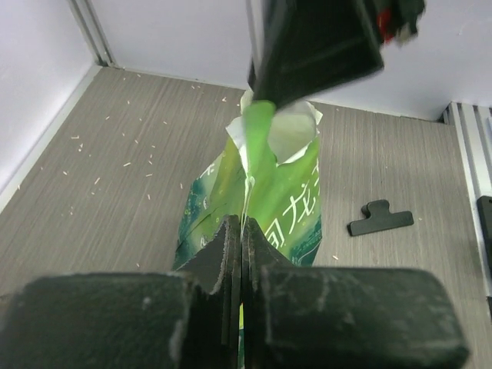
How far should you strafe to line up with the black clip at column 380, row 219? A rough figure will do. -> Right: 20 cm.
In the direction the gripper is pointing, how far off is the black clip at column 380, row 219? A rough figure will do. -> 16 cm.
